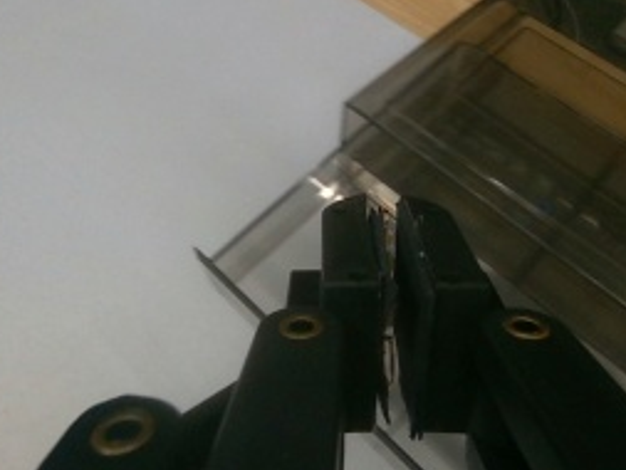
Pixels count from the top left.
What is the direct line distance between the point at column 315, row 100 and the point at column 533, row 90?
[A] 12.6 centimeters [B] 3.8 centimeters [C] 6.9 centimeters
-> A
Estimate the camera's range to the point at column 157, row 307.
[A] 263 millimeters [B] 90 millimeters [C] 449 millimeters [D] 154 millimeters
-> A
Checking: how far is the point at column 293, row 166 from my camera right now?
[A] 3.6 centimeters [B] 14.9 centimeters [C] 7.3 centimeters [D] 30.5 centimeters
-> D
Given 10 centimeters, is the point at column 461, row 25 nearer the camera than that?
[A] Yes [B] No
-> B
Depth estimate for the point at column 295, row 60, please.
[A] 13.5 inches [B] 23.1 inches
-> A
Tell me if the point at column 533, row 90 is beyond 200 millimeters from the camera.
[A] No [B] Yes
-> B
